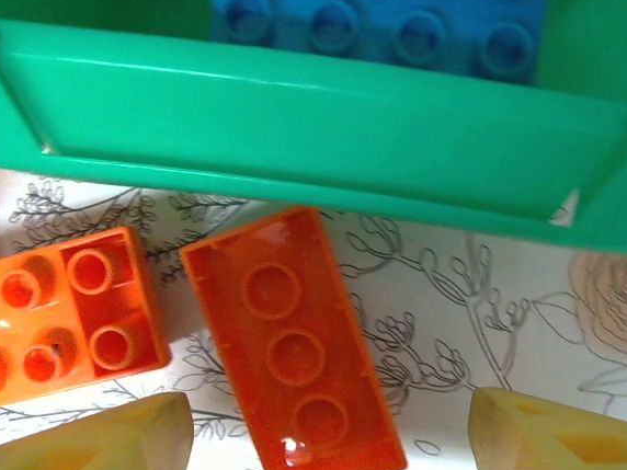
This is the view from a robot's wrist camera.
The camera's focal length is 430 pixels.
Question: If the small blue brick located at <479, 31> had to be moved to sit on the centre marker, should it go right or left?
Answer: left

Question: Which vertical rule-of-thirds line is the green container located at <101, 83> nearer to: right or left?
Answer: left

